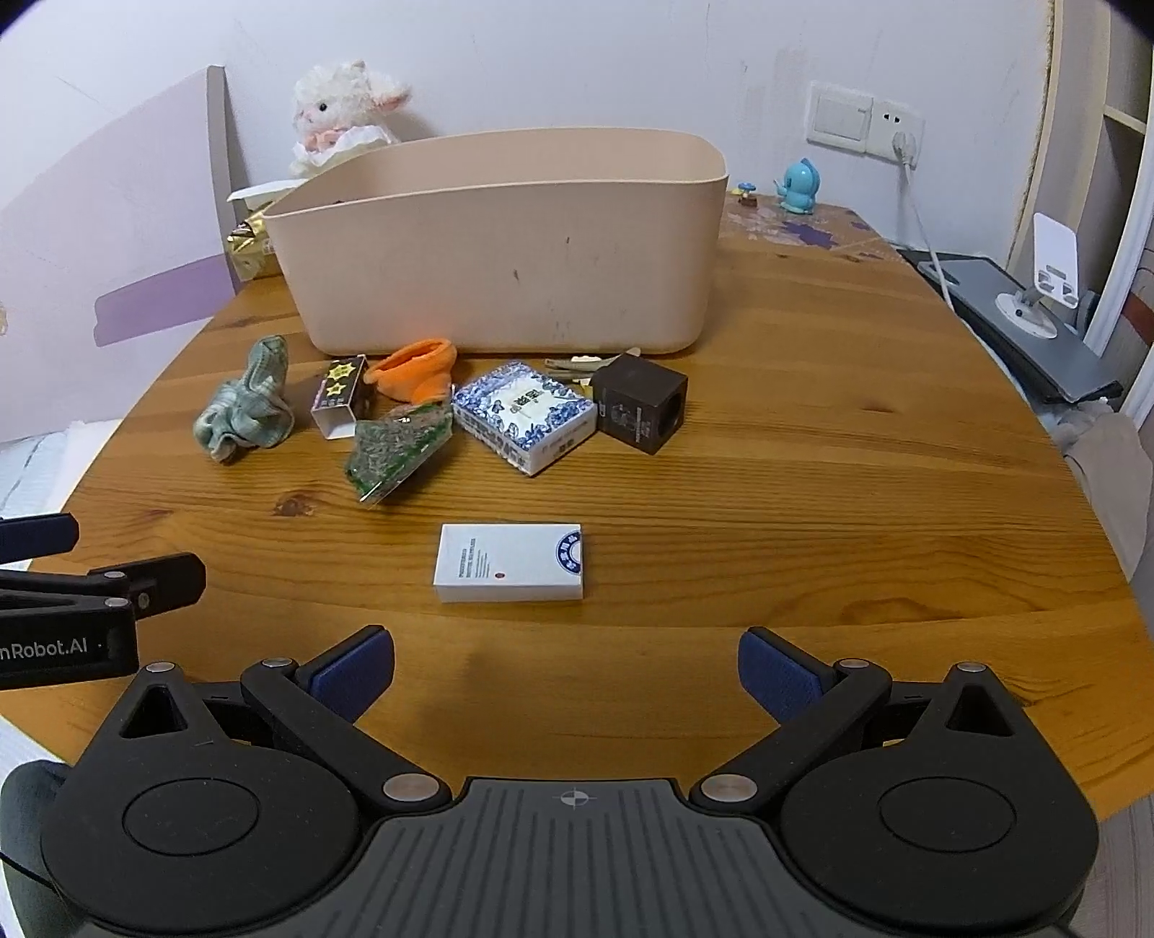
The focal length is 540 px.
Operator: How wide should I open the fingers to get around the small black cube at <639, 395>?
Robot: I'd estimate 0.050 meters.
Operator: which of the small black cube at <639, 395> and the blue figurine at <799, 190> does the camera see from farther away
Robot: The blue figurine lies farther out.
